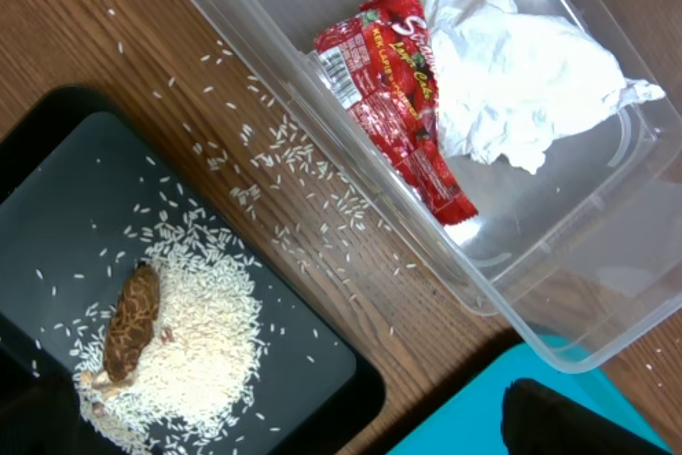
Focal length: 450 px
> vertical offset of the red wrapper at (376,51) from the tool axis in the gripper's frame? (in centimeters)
It's 5.7 centimeters up in the gripper's frame.
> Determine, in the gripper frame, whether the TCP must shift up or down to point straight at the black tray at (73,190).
Shift down.
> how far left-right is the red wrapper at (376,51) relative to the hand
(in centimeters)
About 4.5 centimeters to the right, I think.
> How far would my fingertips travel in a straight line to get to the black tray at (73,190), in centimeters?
That's about 24.1 centimeters.
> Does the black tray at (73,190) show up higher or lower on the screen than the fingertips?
In the camera image, the black tray at (73,190) appears higher than the fingertips.
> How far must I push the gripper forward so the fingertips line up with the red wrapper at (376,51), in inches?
7.7 inches more.
